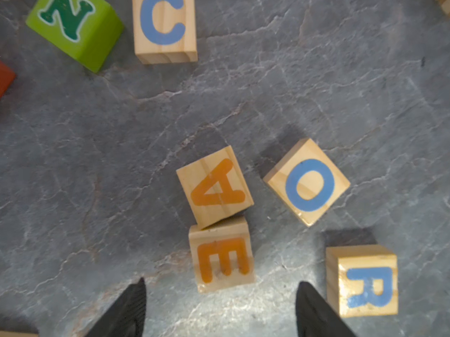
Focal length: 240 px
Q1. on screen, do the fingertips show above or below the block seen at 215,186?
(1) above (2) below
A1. (2)

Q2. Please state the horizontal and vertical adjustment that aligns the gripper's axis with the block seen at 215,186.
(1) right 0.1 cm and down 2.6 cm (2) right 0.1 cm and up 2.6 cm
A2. (2)

